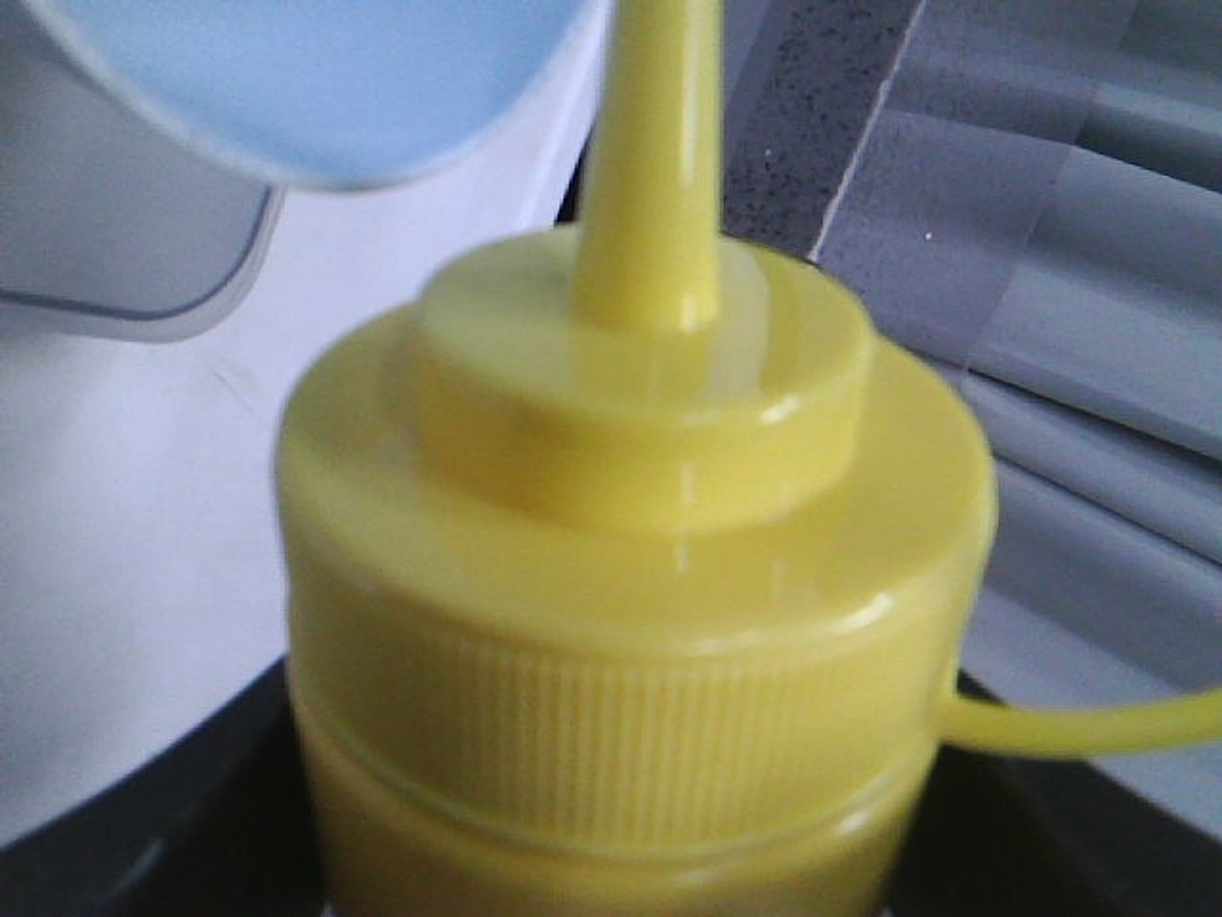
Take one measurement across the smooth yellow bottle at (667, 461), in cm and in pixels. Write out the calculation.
Real size ≈ 5.5 cm
Opposite edges: (279, 482), (986, 445)
Apparent size = √((986 − 279)² + (482 − 445)²) = 708 px
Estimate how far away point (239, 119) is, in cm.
7.9
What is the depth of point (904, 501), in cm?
7.0
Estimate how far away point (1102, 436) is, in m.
0.835
